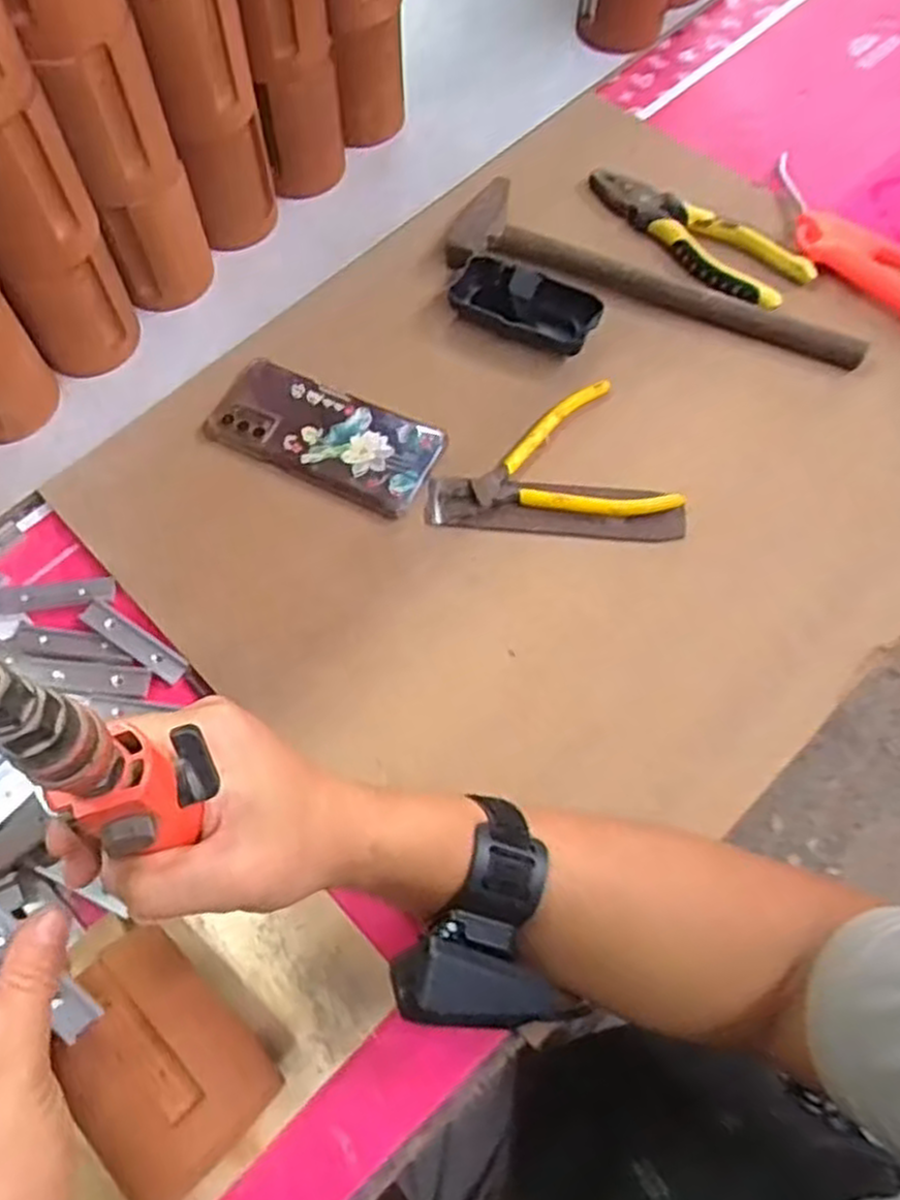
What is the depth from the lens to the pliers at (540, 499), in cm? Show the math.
Edge pixels: (428, 498), (685, 498)
Actual size across the view ≈ 17.6 cm
Size in the image = 685 − 428 = 257 px
Focal length ≈ 810 px
Depth = focal length × actual size / size in the image = 810 × 17.6 / 257 = 55.5 cm
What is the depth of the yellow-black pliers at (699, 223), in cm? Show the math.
Edge pixels: (588, 182), (816, 277)
Actual size across the view ≈ 19.4 cm
Size in the image = √((816 − 588)² + (277 − 182)²) = 247 px
Depth = focal length × actual size / size in the image = 810 × 19.4 / 247 = 63.6 cm
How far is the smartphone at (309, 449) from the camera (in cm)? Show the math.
Edge pixels: (227, 389), (428, 479)
Actual size across the view ≈ 15.8 cm
Size in the image = √((428 − 227)² + (479 − 389)²) = 220 px
Depth = focal length × actual size / size in the image = 810 × 15.8 / 220 = 58.2 cm
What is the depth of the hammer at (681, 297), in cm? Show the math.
Edge pixels: (445, 233), (864, 342)
Actual size across the view ≈ 32.6 cm
Size in the image = √((864 − 445)² + (342 − 233)²) = 433 px
Depth = focal length × actual size / size in the image = 810 × 32.6 / 433 = 61.0 cm
